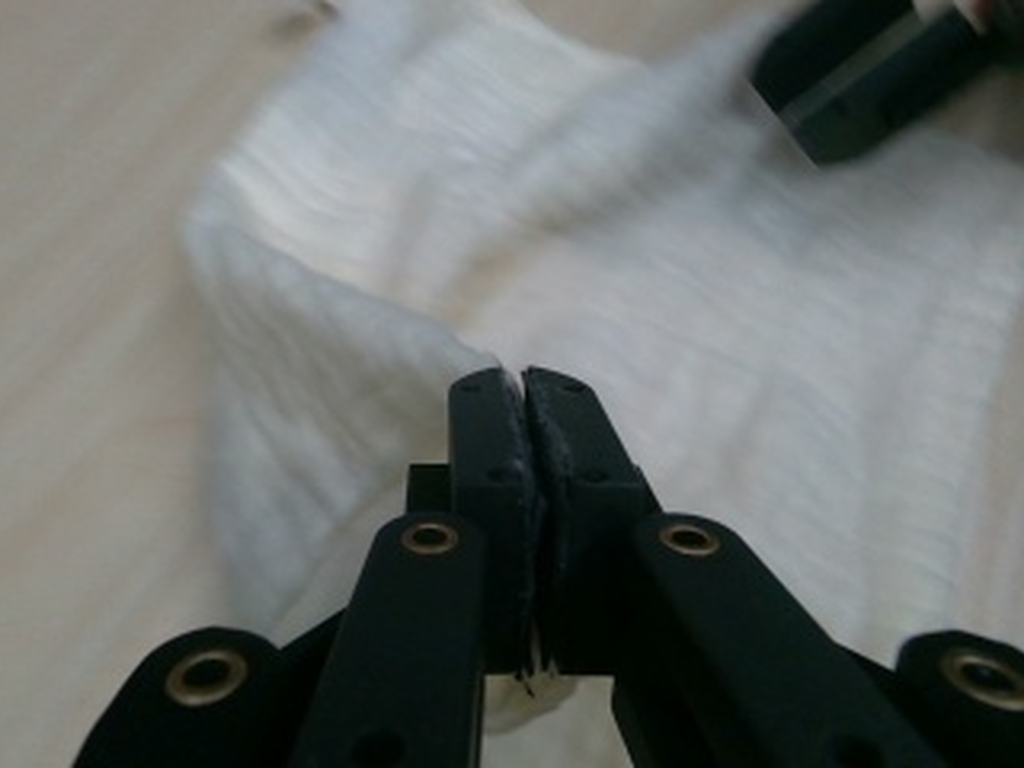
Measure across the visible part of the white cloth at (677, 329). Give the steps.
Physical size ≈ 20.5 cm
Opposite edges: (215, 313), (1005, 342)
Apparent size = sqrt((1005 - 215)^2 + (342 - 313)^2) = 791 px
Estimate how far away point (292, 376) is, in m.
0.17
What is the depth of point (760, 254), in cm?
19.4
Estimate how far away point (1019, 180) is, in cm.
20.5
